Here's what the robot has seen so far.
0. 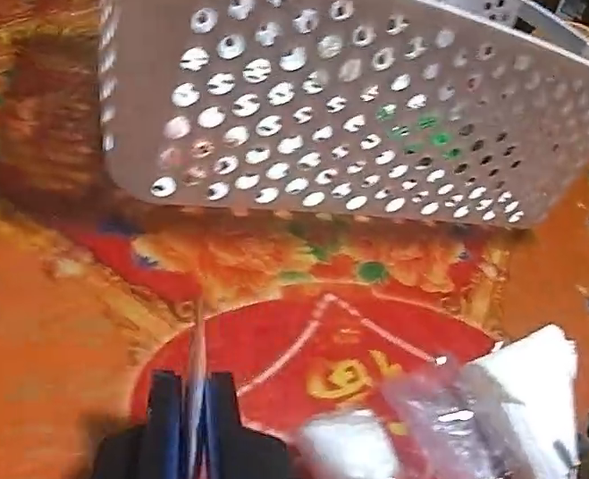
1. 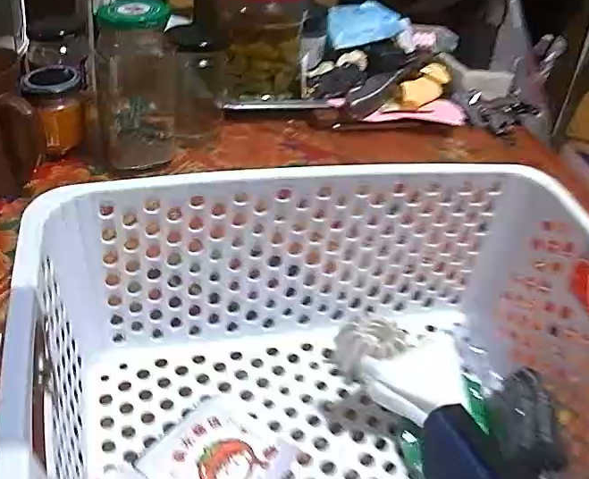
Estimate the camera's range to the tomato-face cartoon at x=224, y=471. It's 292 mm away.
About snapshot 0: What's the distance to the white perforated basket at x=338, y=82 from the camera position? I'd say 228 mm.
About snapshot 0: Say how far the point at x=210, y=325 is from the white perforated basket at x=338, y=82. Somewhere around 117 mm.
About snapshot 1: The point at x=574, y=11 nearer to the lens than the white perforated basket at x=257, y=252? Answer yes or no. no
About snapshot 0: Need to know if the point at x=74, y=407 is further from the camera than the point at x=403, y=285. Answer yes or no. no
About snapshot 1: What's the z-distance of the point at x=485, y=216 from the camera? Somewhere near 383 mm.
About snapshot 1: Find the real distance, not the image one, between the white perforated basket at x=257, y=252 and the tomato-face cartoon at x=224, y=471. Best guess: 137 mm.
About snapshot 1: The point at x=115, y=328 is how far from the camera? About 343 mm from the camera.
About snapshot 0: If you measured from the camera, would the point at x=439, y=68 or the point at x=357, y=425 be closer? It looks like the point at x=357, y=425 is nearer.
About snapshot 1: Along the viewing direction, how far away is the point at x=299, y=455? Approximately 314 mm.
